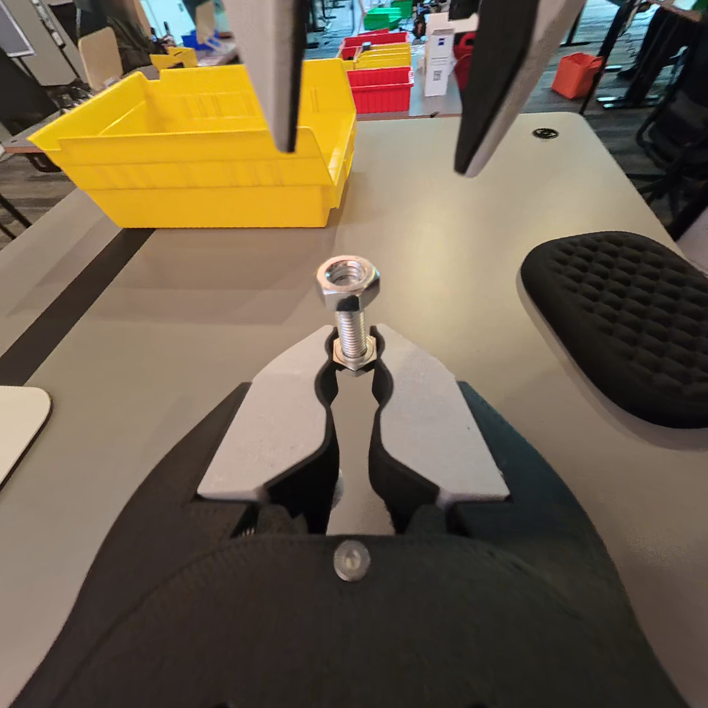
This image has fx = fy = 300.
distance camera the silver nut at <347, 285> 9 cm
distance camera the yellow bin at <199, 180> 30 cm
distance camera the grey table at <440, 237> 32 cm
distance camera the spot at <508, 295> 27 cm
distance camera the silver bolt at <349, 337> 10 cm
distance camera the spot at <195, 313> 29 cm
